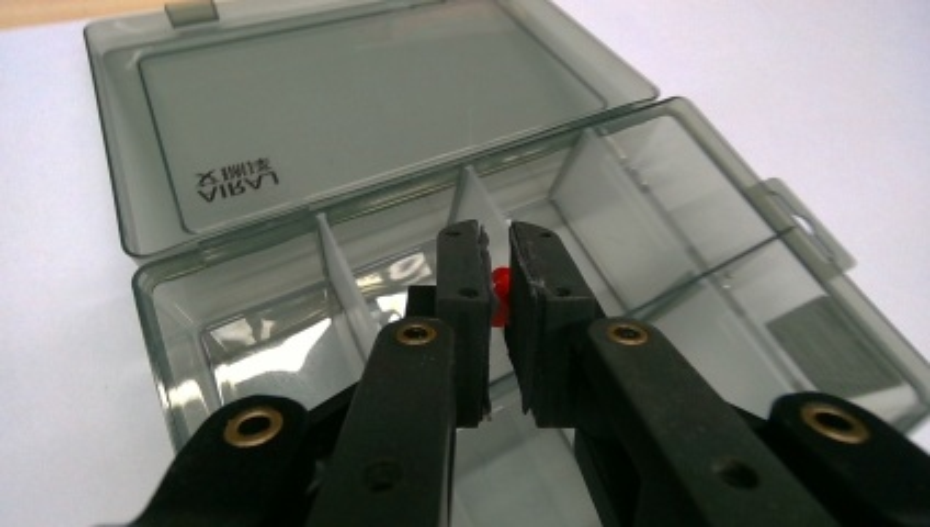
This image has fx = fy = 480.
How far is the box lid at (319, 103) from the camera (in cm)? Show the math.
True size ≈ 20.9 cm
Endpoints: (107, 142), (608, 52)
Size in pixels = √((608 − 107)² + (142 − 52)²) = 509 px
Depth = focal length × true size ÷ size in pixels = 480 × 20.9 ÷ 509 = 19.7 cm
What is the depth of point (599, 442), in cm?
7.6
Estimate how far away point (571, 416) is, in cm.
8.3
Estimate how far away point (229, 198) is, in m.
0.161
